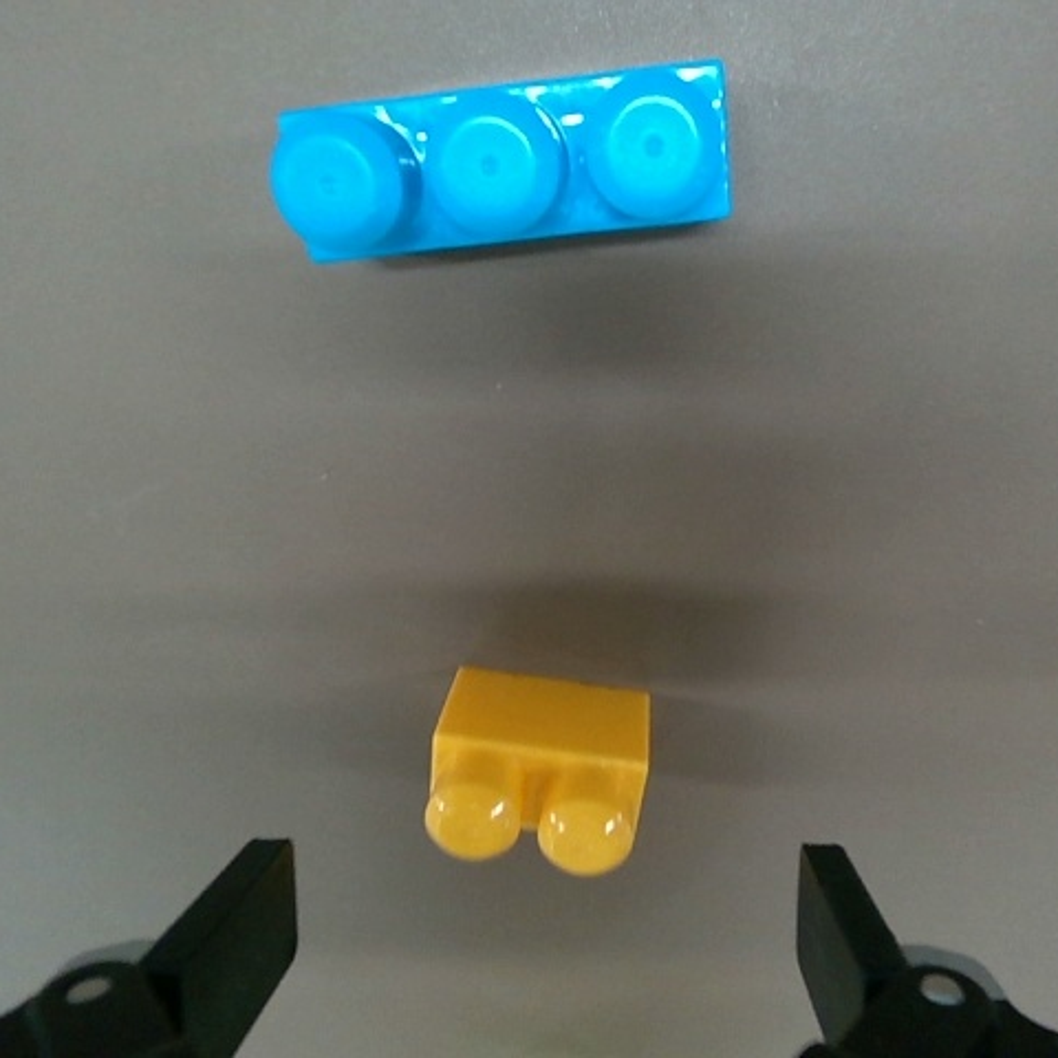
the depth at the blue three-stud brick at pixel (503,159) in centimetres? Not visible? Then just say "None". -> 17.0
